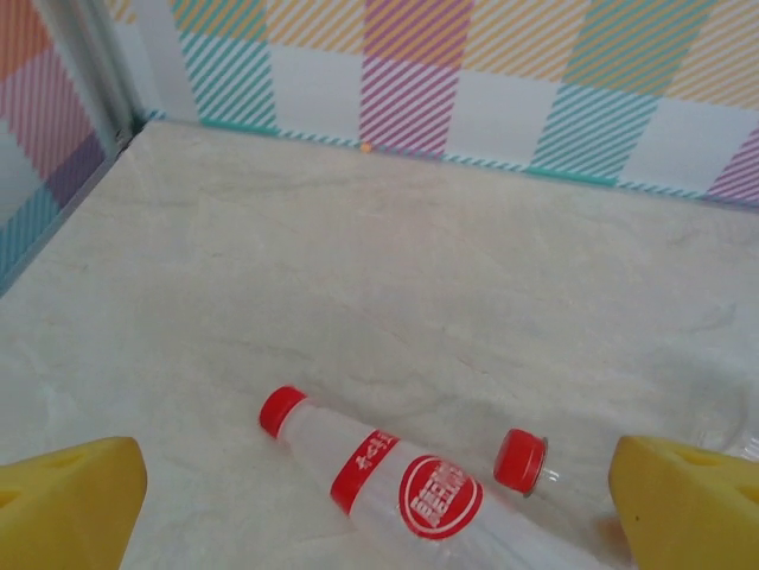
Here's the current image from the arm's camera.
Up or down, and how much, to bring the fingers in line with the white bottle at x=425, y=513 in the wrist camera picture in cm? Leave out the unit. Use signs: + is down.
+10.8
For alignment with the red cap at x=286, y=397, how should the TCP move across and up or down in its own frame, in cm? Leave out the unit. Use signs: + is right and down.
[-4.9, +9.9]
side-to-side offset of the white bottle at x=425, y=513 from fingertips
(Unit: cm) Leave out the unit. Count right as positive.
+2.3
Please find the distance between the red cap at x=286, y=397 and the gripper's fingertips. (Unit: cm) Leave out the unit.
17.8
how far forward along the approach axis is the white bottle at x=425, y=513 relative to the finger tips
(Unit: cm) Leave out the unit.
7.2
